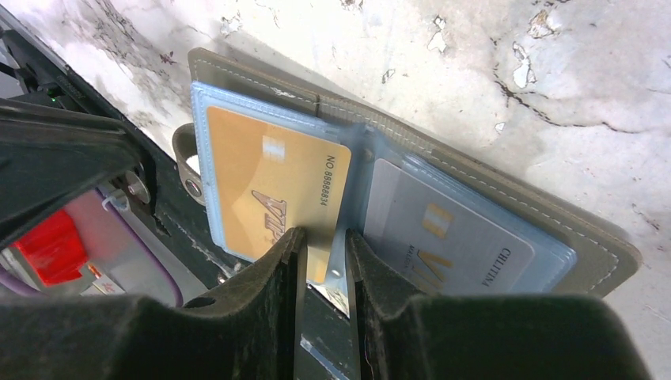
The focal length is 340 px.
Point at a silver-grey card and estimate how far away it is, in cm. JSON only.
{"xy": [455, 253], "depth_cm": 11.0}
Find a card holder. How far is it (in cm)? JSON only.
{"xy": [602, 264], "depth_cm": 9.2}
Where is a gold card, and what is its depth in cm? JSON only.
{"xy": [280, 168], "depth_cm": 12.9}
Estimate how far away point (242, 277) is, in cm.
9.1
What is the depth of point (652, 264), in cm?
8.7
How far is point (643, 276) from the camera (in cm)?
9.0
